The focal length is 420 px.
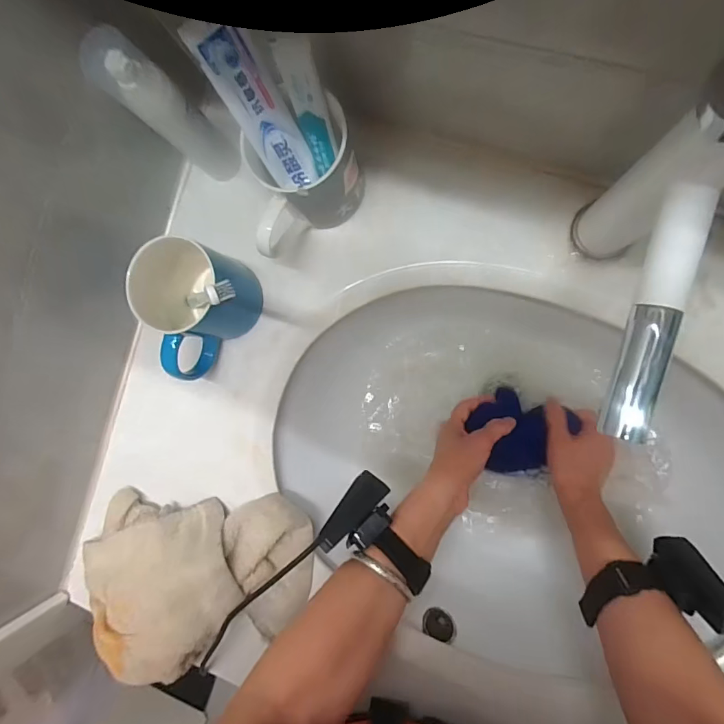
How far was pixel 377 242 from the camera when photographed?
40.7cm

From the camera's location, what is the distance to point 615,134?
36.1 cm

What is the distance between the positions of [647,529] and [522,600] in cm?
16.6

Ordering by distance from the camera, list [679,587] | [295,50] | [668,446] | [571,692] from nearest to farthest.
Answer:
[295,50]
[679,587]
[571,692]
[668,446]

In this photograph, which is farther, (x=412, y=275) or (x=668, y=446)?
(x=668, y=446)

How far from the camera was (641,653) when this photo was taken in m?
0.30

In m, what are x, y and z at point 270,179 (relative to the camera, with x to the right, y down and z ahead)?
(-0.078, -0.155, 0.362)

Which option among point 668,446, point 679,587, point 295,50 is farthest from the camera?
point 668,446

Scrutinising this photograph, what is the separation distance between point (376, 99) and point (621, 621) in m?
0.48

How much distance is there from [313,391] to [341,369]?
47 mm

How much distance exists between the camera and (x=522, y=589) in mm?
466

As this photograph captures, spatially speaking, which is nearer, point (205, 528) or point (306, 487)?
point (205, 528)

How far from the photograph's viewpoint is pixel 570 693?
389mm

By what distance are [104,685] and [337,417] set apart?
77.08 inches

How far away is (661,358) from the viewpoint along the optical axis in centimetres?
23.4

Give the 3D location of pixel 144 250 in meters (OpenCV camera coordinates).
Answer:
(-0.186, -0.095, 0.364)

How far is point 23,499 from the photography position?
41.2 centimetres

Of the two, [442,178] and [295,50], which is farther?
[442,178]

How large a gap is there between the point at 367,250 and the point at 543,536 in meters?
0.38

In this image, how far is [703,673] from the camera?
0.29 m

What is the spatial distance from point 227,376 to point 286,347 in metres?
0.07

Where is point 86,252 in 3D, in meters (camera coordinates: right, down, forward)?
(-0.246, -0.098, 0.380)

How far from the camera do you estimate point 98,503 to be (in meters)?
0.48
